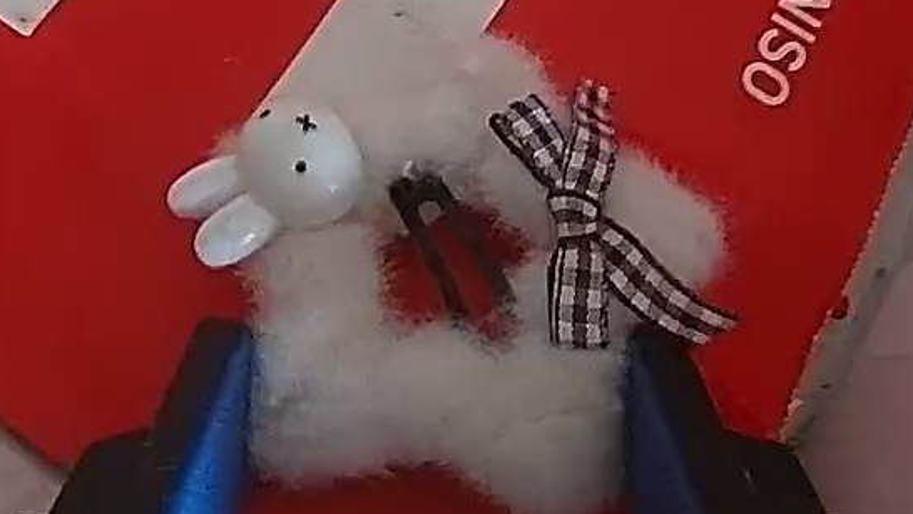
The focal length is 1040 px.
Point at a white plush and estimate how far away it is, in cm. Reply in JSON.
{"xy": [358, 384], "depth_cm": 12.2}
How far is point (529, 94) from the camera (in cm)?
13.6
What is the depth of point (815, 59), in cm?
14.3
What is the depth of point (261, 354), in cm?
12.1
